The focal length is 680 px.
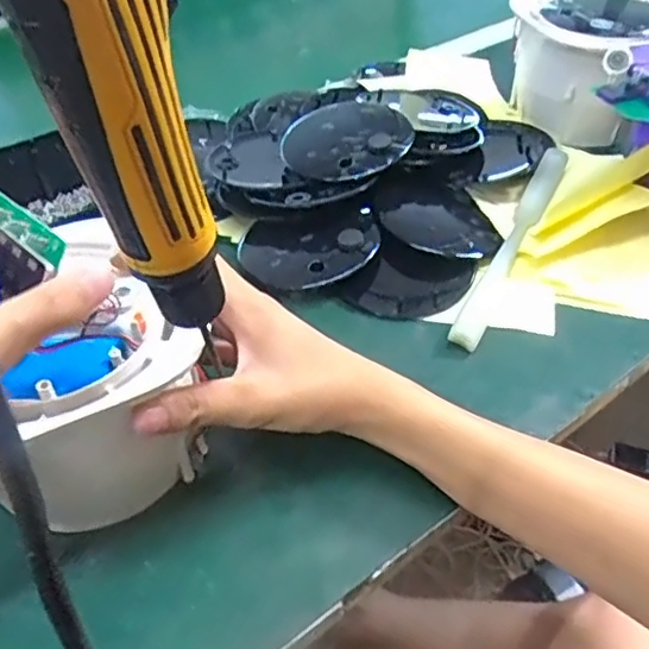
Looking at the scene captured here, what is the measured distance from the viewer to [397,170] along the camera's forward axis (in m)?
0.527

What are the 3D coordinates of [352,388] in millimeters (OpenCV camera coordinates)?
(14, 31, 332)

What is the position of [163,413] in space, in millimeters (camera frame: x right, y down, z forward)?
(-70, 39, 298)

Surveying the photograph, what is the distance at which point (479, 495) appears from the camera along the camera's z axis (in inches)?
13.07

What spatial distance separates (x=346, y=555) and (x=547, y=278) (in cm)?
24.2

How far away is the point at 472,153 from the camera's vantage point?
21.75 inches

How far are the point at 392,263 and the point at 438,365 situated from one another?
11.0 cm

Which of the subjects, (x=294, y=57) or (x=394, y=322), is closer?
(x=394, y=322)

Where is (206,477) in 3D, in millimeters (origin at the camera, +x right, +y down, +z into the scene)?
(-64, 83, 370)

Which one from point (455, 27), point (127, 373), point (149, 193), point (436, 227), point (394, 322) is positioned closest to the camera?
point (149, 193)

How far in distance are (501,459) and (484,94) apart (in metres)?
0.452

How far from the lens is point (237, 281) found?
347 millimetres

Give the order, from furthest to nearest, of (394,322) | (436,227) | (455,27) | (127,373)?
(455,27)
(436,227)
(394,322)
(127,373)

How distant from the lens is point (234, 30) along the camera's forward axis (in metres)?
1.076

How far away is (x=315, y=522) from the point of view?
345 mm

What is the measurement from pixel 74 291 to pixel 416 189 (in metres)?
0.323

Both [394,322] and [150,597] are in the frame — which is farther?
[394,322]

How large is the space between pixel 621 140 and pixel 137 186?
0.535 metres

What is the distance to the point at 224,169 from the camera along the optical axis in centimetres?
53.3

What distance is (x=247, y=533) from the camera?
0.346 metres

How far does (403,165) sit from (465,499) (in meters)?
0.283

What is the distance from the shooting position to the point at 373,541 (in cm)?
33.6

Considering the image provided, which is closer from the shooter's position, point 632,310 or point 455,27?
point 632,310
